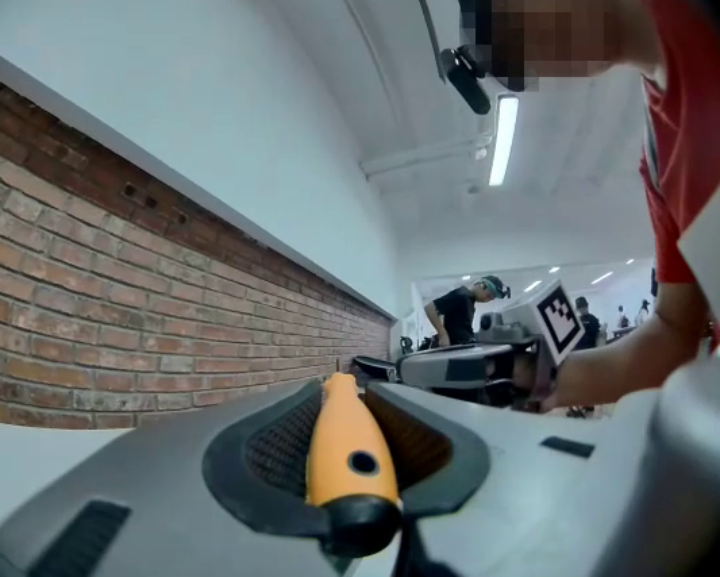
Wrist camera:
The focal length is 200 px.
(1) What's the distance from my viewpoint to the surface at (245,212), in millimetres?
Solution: 618 mm
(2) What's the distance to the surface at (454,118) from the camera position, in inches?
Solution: 71.3 in
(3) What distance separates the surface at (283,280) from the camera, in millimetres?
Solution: 979 mm
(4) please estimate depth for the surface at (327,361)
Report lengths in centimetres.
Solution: 134.2 cm
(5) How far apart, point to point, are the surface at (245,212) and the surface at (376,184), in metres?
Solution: 2.294 m
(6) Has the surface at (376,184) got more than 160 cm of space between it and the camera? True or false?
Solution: true
